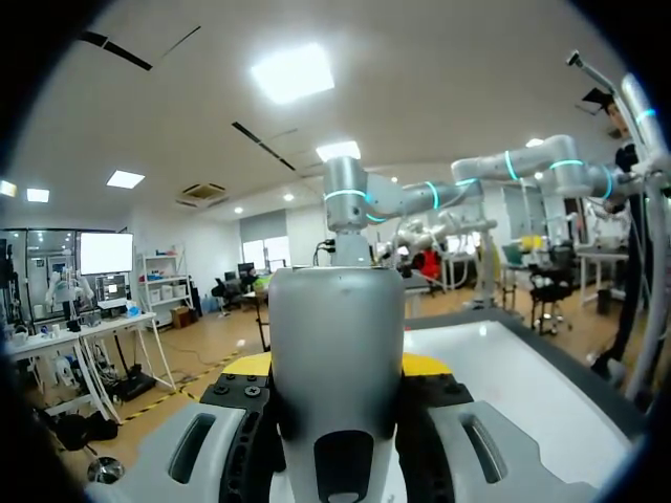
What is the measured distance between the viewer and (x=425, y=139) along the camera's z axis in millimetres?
2839

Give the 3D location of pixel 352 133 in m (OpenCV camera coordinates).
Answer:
(0.164, -1.689, 2.649)

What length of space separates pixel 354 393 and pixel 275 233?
5.622 metres

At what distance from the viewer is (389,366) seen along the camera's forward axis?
0.070 meters

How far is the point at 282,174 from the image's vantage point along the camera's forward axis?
12.154 ft

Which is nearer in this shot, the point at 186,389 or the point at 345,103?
the point at 186,389

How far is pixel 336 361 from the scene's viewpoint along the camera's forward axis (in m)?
0.065

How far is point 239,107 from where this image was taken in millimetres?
1667

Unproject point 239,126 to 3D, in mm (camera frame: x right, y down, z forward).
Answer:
(-1137, -1496, 1987)

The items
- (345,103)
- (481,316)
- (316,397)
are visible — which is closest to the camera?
(316,397)

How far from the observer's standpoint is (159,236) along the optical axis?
354.5cm

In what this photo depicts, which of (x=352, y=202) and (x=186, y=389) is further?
(x=186, y=389)

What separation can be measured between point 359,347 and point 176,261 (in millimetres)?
5399

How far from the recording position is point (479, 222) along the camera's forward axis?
1731 millimetres

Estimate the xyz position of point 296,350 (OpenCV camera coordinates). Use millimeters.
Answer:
(-15, 30, 68)

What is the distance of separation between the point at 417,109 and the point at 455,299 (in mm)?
2963

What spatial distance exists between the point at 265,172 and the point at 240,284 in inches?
106.97

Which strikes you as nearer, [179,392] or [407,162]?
[179,392]

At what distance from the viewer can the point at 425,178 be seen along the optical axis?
4376 millimetres

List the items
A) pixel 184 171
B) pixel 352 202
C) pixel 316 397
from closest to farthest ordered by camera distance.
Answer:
pixel 316 397 < pixel 352 202 < pixel 184 171

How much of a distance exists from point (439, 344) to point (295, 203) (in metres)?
5.077

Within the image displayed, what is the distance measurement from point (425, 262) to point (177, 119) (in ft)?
14.825

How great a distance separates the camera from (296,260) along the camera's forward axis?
535.5 cm
